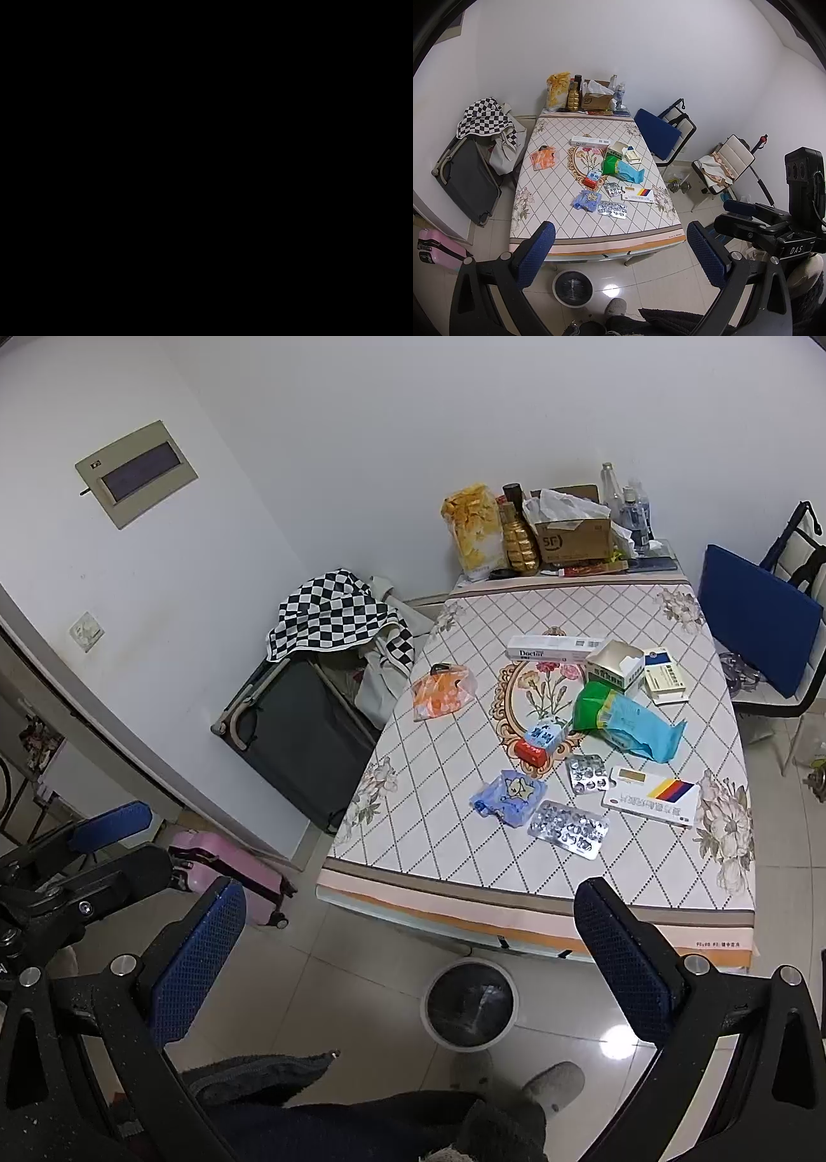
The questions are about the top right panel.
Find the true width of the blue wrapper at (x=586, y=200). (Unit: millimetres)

approximately 90 mm

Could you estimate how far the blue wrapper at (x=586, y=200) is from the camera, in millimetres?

approximately 568 mm

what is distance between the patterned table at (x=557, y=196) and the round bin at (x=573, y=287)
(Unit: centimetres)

approximately 71.9 cm

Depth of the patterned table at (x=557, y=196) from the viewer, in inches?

approximately 22.7 in

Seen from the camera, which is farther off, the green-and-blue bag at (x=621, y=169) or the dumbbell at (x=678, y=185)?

the dumbbell

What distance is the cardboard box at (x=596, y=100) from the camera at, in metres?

approximately 0.960 m

